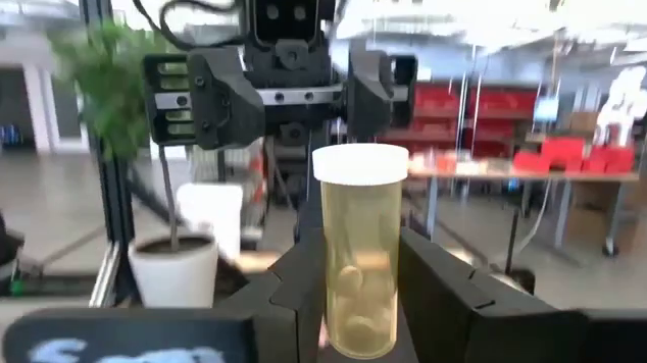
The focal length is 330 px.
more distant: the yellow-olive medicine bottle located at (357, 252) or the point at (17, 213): The point at (17, 213)
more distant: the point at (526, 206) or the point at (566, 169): The point at (526, 206)
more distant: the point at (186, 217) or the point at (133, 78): The point at (186, 217)
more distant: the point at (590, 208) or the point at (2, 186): The point at (2, 186)
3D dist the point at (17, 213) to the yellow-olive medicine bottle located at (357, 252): 4.61 meters
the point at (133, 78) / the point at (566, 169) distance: 2.98 meters
